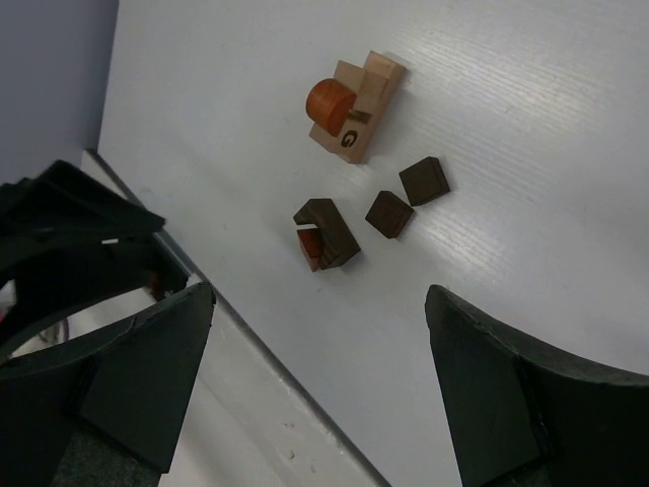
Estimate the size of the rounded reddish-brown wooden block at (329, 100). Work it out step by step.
True size ~ 3.5 cm
Edge pixels: (318, 125), (339, 82)
Apparent size = sqrt((339 - 318)**2 + (125 - 82)**2) = 48 px
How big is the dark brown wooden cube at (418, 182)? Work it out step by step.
True size ~ 3.1 cm
Edge pixels: (405, 188), (443, 173)
Apparent size = sqrt((443 - 405)**2 + (188 - 173)**2) = 41 px
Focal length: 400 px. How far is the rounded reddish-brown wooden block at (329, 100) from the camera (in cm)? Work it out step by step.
Depth = focal length * true size / apparent size = 400 * 3.5 / 48 = 29.2 cm
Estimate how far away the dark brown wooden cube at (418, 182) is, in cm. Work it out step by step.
Depth = focal length * true size / apparent size = 400 * 3.1 / 41 = 30.2 cm
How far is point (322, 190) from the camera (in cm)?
38.9
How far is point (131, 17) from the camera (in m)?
0.598
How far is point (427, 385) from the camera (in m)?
0.337
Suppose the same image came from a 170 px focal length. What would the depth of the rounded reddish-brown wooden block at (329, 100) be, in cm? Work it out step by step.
Depth = focal length * true size / apparent size = 170 * 3.5 / 48 = 12.4 cm
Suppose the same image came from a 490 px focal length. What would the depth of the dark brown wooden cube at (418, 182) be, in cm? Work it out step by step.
Depth = focal length * true size / apparent size = 490 * 3.1 / 41 = 37.0 cm
